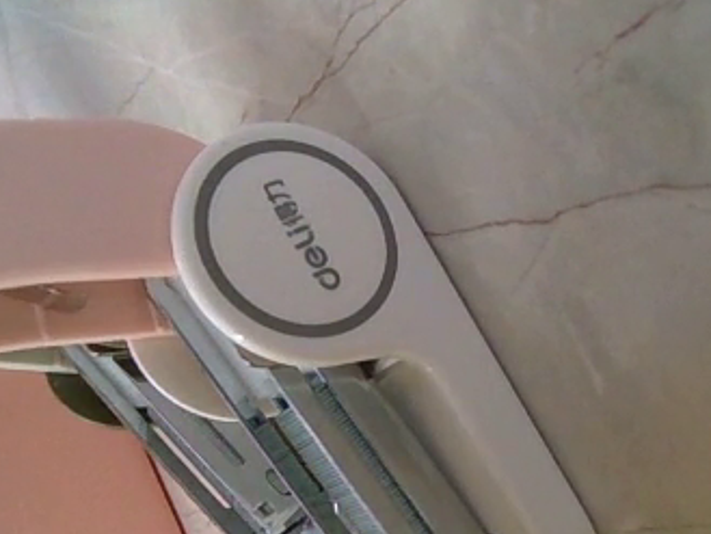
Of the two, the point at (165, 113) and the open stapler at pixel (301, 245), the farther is the point at (165, 113).
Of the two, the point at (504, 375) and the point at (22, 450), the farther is the point at (22, 450).
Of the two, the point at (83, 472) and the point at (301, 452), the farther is the point at (83, 472).
